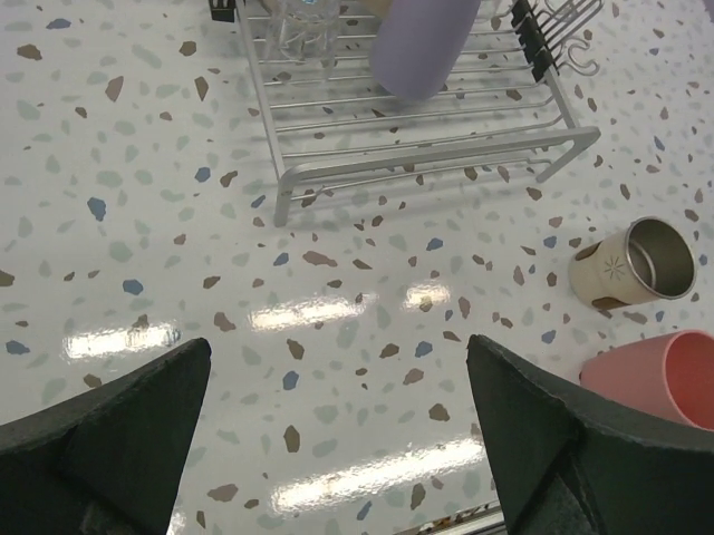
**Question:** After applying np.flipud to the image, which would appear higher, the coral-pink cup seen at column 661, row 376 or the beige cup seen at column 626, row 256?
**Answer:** the coral-pink cup

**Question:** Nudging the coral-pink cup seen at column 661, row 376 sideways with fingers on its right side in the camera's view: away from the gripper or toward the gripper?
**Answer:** toward the gripper

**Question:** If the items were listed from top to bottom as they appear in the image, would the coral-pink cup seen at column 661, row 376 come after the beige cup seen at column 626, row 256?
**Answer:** yes

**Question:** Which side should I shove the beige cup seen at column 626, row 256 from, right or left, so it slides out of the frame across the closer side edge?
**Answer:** left

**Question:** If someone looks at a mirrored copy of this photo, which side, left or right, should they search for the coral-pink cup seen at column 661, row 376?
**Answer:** left

